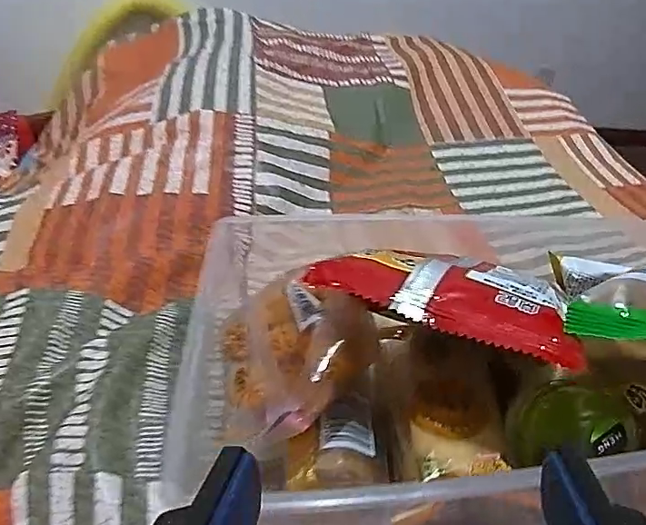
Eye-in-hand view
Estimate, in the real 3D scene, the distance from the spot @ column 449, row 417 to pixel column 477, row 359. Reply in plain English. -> Going straight from the spot @ column 449, row 417 to pixel column 477, row 359 covers 3.5 centimetres.
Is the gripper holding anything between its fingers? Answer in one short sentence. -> The gripper's fingers are apart and don't appear to be holding anything.
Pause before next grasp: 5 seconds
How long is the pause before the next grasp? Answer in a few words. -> 5 seconds
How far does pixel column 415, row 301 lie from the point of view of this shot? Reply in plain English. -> From the lens, pixel column 415, row 301 is about 17.1 centimetres away.
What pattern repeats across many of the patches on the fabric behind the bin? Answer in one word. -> Stripes
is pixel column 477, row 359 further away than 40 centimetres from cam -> Nope.
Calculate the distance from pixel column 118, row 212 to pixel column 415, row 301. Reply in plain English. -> The real-world distance between pixel column 118, row 212 and pixel column 415, row 301 is approximately 32.8 centimetres.
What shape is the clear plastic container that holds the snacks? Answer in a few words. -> Rectangular with an open top
